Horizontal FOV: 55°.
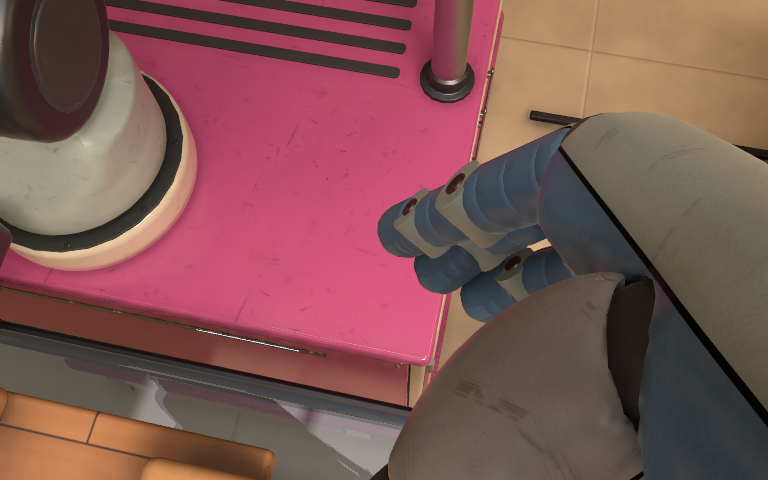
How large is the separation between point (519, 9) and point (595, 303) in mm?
1505

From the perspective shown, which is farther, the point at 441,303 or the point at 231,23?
the point at 231,23

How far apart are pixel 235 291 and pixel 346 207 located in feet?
0.394

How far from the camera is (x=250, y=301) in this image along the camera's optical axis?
0.618 metres

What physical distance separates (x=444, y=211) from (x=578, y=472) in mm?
81

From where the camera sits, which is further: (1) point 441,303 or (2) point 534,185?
(1) point 441,303

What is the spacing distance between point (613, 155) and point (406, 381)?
60.1 cm

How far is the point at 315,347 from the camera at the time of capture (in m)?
0.628

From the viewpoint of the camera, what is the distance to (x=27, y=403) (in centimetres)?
44.9

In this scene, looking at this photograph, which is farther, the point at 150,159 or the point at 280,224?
the point at 280,224

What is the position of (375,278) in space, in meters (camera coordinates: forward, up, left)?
(0.623, -0.033, 0.007)

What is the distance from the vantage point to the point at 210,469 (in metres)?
0.387

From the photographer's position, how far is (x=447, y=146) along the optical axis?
669mm

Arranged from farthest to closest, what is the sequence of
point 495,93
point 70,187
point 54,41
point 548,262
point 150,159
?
1. point 495,93
2. point 150,159
3. point 70,187
4. point 54,41
5. point 548,262

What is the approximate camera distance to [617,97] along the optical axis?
140.2cm

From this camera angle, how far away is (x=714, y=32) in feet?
4.766

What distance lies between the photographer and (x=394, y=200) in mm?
650

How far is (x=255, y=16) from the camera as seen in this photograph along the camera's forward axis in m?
0.728

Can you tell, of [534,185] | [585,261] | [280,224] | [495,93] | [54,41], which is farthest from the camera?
[495,93]

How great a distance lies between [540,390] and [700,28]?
1.571 metres

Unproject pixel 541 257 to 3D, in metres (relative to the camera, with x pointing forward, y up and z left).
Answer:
(0.173, -0.004, -0.037)

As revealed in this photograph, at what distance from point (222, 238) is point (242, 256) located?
0.082ft

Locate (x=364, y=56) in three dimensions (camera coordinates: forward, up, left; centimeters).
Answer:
(70.7, 17.6, 1.9)
